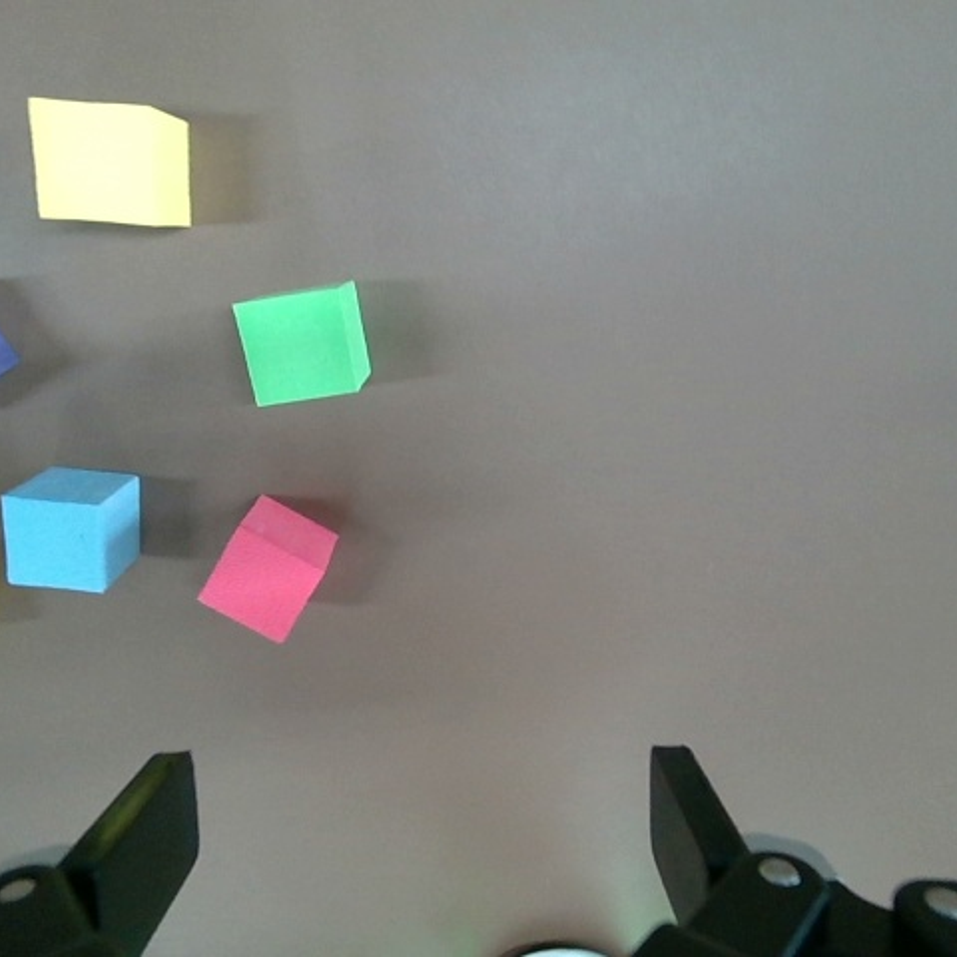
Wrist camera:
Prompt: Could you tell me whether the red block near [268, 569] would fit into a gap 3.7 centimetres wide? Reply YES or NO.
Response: NO

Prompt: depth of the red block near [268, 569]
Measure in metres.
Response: 0.479 metres

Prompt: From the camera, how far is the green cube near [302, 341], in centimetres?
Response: 43.8 centimetres

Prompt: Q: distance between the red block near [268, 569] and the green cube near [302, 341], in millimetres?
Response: 143 millimetres

